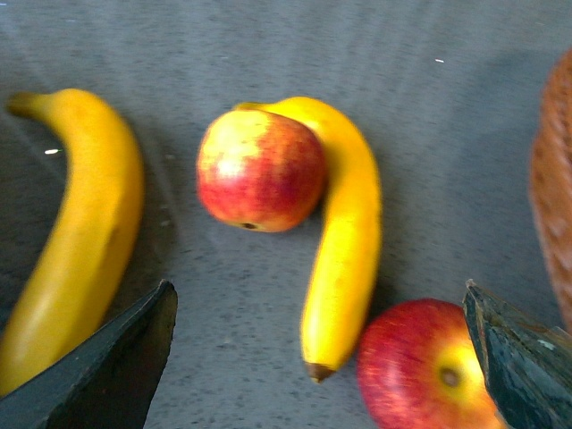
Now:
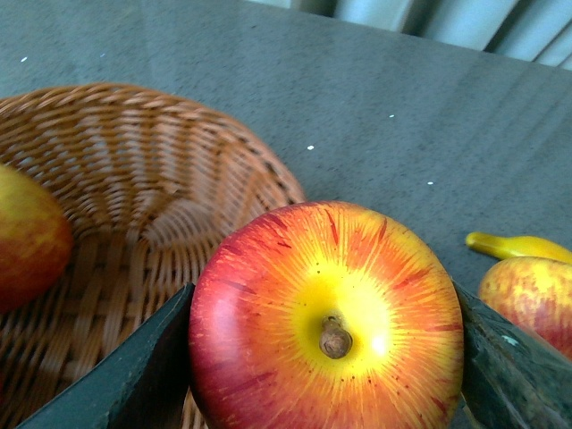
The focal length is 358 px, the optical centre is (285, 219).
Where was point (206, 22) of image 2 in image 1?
out of view
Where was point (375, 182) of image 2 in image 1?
[142, 61]
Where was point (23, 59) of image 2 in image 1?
out of view
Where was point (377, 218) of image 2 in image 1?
moved
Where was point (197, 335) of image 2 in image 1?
moved
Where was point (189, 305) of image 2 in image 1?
on the gripper
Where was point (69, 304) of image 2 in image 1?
out of view
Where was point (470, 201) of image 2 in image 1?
[256, 70]
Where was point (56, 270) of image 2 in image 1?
out of view
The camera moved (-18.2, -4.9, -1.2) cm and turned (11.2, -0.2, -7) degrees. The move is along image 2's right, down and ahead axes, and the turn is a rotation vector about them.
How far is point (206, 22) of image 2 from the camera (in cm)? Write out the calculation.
Match in image 1: out of view, so can't triangulate
Depth by eye ≈ 41.0 cm
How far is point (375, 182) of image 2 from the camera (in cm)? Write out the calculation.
Match in image 1: (142, 61)
Lens distortion: small
Without the rotation = (142, 61) rotated by (-11.2, 0.2, 7) degrees = (168, 124)
Shift in x = 168 - 375 = -207 px
Pixels from centre = 168 - 285 = -117 px
Depth = (focal length × move right - pixels from centre × move ahead) / shift = (358 × (-18.2) - (-117) × (-1.2)) / (-207) = (-6515.6 - 140.4) / (-207) = -6656 / (-207) = 32.2 cm
